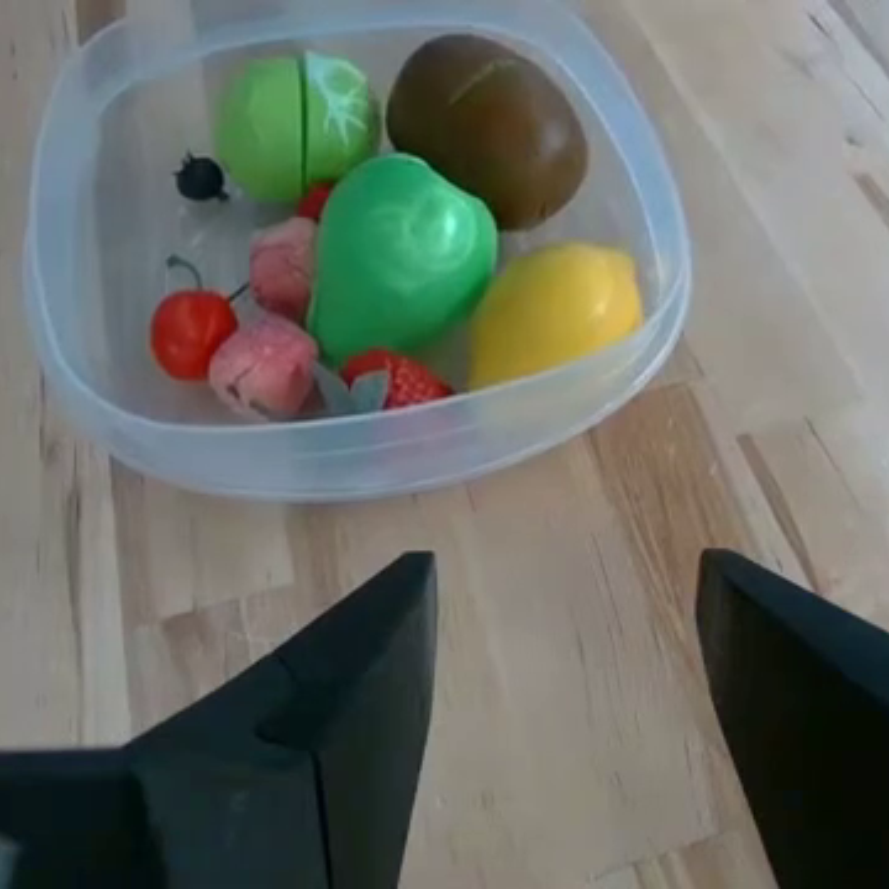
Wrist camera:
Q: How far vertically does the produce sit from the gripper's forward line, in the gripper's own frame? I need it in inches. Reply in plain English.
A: Relative to where the jaws point in the wrist view, the produce is 1.2 in up.
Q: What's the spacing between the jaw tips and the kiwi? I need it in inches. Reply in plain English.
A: The distance separating the kiwi from the fingertips is 6.5 in.
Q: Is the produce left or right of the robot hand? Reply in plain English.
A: Horizontally, the produce is offset from the gripper to the left.
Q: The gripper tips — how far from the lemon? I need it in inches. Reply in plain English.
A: The Euclidean distance from the gripper fingertips to the lemon is 4.7 in.
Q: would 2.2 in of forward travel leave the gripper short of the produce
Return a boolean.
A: true
